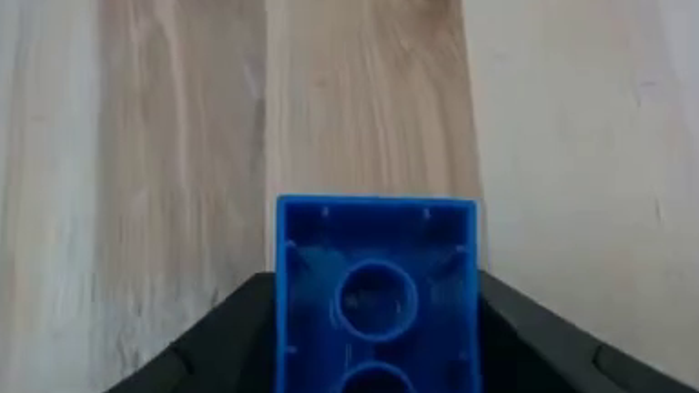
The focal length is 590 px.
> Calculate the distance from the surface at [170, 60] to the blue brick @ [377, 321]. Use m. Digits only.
0.073
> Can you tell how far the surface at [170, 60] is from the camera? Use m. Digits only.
0.126
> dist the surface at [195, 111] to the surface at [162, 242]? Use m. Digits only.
0.028
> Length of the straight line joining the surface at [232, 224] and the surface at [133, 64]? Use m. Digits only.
0.043
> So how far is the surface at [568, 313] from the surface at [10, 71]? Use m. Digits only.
0.126
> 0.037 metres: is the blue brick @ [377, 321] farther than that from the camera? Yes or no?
Yes.
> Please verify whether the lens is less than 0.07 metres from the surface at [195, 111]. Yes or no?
No.
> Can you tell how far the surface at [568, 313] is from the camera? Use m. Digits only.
0.113
